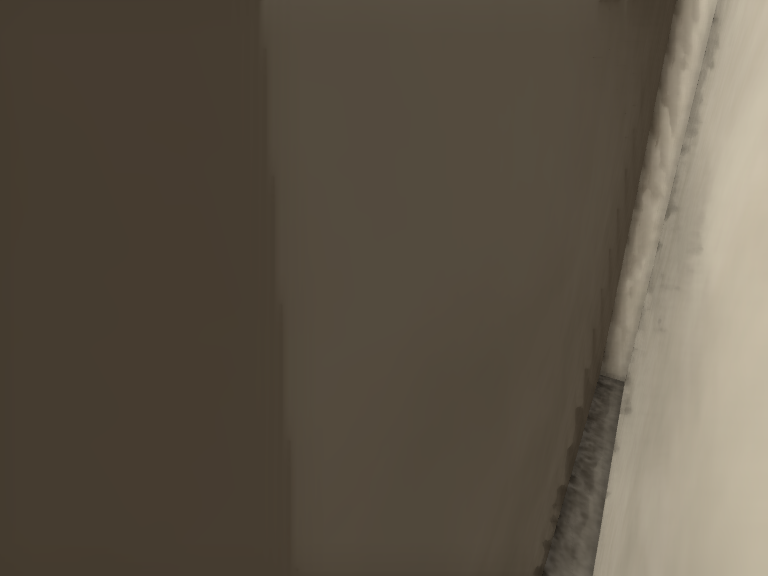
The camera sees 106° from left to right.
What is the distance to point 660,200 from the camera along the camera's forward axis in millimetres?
1696

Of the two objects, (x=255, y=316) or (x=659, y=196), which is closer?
(x=255, y=316)

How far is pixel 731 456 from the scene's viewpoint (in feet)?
0.670

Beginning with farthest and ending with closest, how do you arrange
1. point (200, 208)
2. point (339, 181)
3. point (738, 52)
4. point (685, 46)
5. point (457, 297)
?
point (685, 46)
point (738, 52)
point (457, 297)
point (339, 181)
point (200, 208)

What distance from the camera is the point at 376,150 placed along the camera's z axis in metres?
0.104

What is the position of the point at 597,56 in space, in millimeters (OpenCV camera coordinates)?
(256, -277, 344)

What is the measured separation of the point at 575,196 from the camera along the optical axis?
38.6 cm

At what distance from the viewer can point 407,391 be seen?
0.486ft

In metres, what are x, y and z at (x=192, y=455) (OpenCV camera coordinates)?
(-0.049, 0.043, 0.074)

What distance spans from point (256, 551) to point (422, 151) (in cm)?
16.0

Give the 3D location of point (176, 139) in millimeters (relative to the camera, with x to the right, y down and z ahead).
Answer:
(-44, -32, 61)

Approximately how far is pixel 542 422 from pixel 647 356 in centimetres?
71.1

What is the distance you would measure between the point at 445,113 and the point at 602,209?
67.5 centimetres

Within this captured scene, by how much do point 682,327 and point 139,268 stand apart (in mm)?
688

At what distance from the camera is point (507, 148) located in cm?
19.1

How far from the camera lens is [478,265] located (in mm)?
188

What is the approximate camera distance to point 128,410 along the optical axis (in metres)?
0.063

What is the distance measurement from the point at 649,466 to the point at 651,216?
1864 millimetres

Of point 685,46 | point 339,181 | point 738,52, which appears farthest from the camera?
point 685,46

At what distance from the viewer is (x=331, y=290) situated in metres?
0.100

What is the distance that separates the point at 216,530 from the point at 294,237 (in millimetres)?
88

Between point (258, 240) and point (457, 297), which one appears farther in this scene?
point (457, 297)

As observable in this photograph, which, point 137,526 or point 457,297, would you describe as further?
point 457,297
